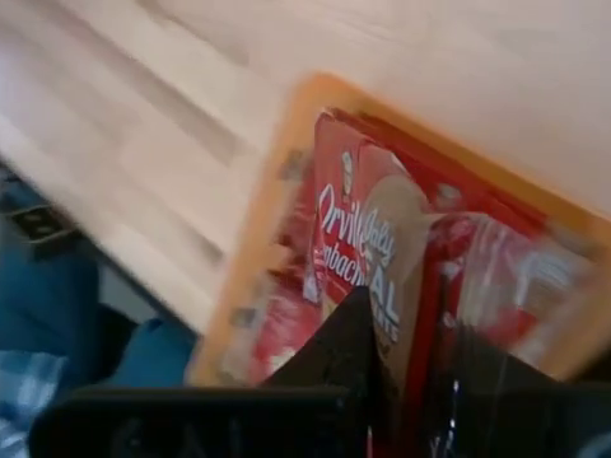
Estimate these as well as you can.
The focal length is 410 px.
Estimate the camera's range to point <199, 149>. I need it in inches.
13.0
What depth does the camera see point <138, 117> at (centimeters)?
34.8
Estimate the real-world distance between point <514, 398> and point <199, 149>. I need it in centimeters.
31.5
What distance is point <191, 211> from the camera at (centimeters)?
35.1
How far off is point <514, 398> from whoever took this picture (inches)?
1.7
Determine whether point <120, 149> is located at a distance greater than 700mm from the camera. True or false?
False
